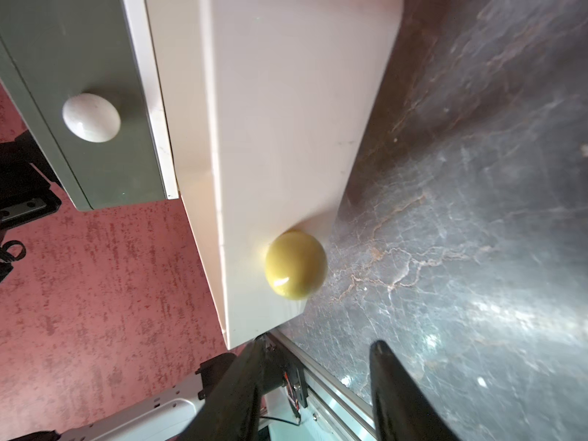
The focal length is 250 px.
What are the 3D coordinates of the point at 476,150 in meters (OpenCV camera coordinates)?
(0.094, -0.034, 0.119)

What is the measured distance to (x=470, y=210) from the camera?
12.7 cm

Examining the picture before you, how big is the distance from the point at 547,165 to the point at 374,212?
0.109m

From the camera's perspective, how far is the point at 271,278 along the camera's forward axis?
10.8cm

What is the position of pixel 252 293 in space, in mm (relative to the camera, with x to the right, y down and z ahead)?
(-21, 36, 134)

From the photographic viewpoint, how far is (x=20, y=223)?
10.23 inches

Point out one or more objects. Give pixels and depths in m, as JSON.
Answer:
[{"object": "yellow knob", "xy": [295, 264], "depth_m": 0.102}]

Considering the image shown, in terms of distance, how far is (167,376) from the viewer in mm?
707

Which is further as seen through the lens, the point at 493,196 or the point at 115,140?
the point at 115,140

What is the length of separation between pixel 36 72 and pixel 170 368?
2.429 ft

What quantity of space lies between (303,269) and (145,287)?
0.743 meters

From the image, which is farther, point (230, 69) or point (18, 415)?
point (18, 415)

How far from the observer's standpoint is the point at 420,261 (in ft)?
0.537

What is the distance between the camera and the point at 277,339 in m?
0.538

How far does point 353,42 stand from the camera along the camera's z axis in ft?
0.230

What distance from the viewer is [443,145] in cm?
13.5

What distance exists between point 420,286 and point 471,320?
1.39 inches

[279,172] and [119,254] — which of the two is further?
[119,254]
